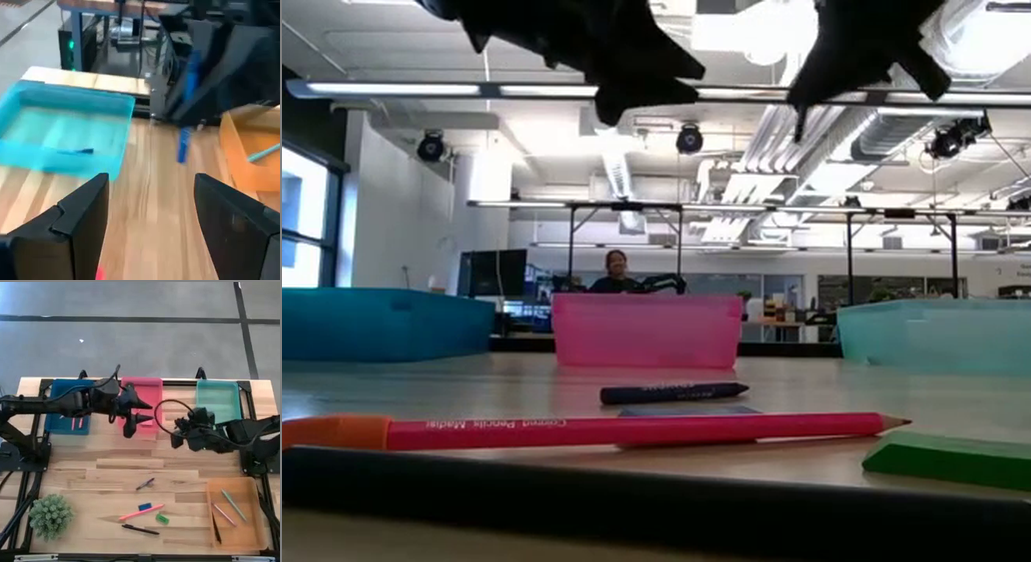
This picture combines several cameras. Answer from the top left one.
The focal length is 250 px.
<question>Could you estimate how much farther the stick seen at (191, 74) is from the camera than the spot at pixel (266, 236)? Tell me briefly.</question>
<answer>Approximately 12.9 cm.</answer>
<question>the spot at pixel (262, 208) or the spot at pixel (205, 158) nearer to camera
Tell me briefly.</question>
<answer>The spot at pixel (262, 208) is closer to the camera.</answer>
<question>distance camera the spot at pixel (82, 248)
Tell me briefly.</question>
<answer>The spot at pixel (82, 248) sits about 6.5 cm away.</answer>
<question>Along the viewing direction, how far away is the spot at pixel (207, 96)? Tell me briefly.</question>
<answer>Looks like 17.9 cm.</answer>
